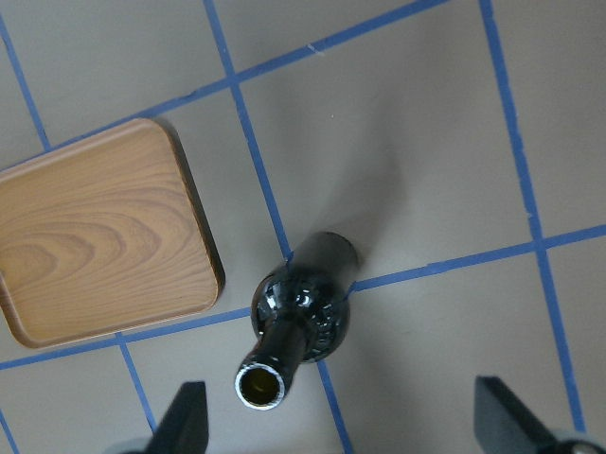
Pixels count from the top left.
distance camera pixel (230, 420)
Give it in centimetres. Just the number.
53.2
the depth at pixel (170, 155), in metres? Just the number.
0.475
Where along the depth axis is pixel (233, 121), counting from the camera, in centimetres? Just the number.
45.3
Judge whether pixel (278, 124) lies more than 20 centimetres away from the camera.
yes
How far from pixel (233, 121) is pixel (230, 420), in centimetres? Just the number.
35.2
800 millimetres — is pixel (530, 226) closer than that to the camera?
yes
